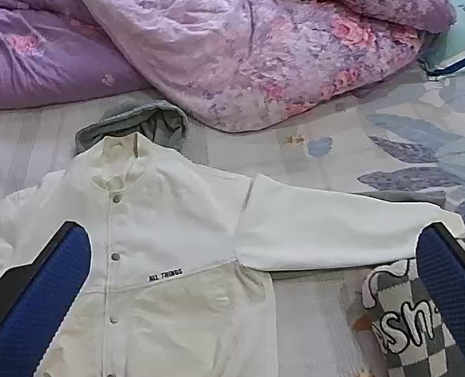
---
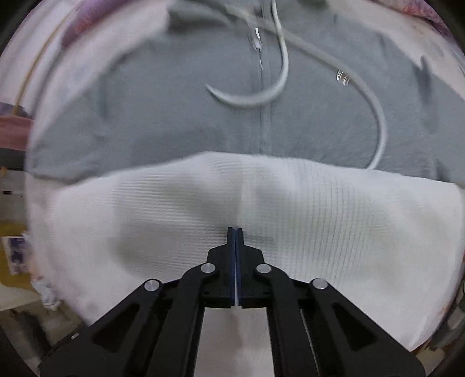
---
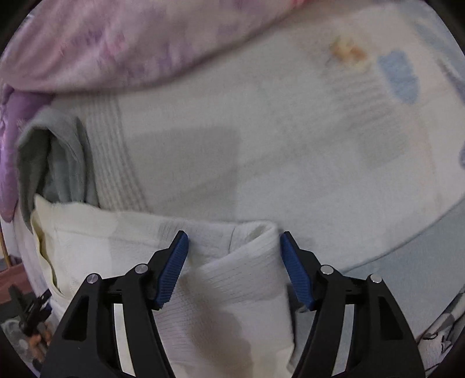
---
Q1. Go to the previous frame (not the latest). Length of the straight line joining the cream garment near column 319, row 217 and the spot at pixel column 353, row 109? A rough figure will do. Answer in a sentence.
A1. A string stretched from the cream garment near column 319, row 217 to the spot at pixel column 353, row 109 would measure 10 centimeters.

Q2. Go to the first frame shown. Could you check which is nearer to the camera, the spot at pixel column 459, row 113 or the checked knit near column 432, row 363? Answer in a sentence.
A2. In the comparison between the spot at pixel column 459, row 113 and the checked knit near column 432, row 363, the closer to the camera is the checked knit near column 432, row 363.

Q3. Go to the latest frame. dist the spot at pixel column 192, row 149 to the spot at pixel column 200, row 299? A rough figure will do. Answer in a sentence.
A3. The distance of the spot at pixel column 192, row 149 from the spot at pixel column 200, row 299 is about 12 centimeters.

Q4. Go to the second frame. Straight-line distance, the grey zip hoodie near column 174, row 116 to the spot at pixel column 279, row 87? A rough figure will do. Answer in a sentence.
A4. Taking depth into account, the grey zip hoodie near column 174, row 116 and the spot at pixel column 279, row 87 are 10 centimeters apart.

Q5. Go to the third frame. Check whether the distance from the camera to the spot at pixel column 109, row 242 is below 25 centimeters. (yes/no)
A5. yes

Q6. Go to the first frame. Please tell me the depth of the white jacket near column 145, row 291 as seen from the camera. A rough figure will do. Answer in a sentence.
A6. The distance from the camera to the white jacket near column 145, row 291 comes out to 69 centimeters.

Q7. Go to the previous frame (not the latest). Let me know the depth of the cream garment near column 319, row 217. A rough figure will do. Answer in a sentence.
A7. The image puts the cream garment near column 319, row 217 at a depth of 12 centimeters.

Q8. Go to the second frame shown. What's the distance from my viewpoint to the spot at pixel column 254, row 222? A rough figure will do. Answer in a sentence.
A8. The estimated depth of the spot at pixel column 254, row 222 from the camera is 12 centimeters.

